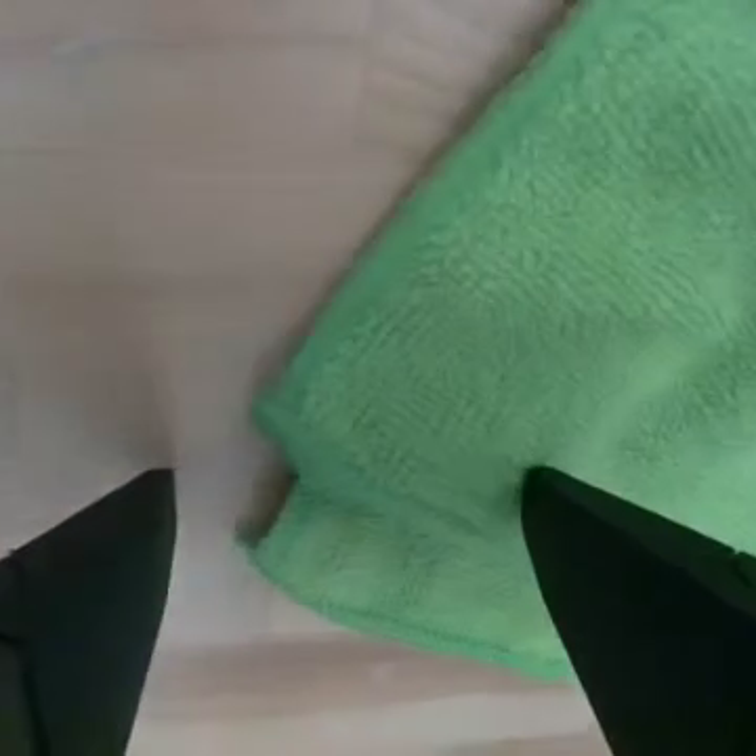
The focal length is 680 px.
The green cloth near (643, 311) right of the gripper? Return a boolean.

True

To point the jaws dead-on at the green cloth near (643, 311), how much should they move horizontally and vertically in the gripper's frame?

Right 4.6 cm, up 2.9 cm

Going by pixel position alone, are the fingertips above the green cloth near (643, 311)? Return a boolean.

False

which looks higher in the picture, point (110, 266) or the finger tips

Point (110, 266)

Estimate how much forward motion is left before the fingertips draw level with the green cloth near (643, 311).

0.9 cm

